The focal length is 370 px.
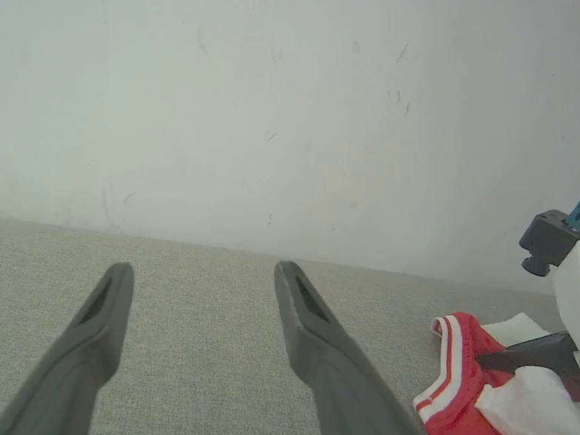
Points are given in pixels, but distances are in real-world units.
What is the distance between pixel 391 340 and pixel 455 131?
362mm

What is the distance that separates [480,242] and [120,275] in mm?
699

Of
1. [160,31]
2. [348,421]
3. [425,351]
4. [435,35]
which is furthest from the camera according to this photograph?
[435,35]

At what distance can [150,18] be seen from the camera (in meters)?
0.435

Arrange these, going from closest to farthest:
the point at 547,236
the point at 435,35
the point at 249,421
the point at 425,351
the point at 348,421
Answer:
the point at 348,421 < the point at 249,421 < the point at 547,236 < the point at 425,351 < the point at 435,35

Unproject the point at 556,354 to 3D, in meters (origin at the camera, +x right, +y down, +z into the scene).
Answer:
(0.178, 0.093, 0.279)

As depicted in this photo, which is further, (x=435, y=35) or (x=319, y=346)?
(x=435, y=35)

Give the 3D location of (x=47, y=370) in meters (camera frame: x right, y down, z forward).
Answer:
(-0.045, 0.029, 0.060)

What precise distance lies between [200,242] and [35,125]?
302 millimetres

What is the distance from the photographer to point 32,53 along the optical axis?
420 mm

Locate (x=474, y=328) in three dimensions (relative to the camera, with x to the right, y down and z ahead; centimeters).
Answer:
(15.2, 9.4, 33.9)

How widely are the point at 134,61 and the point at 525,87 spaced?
53.9 centimetres

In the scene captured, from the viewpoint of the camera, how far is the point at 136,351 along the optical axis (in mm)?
246

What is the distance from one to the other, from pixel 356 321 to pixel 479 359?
0.098 m

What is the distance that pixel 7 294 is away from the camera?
26.0 cm

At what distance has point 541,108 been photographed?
23.25 inches

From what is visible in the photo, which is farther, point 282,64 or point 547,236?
point 282,64

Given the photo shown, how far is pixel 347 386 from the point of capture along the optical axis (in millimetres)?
71

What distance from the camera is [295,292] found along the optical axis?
0.305 feet

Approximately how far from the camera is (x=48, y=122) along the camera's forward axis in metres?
0.461

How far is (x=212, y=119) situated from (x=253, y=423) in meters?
0.397

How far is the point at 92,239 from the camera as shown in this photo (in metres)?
0.383

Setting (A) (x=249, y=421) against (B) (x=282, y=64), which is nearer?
(A) (x=249, y=421)
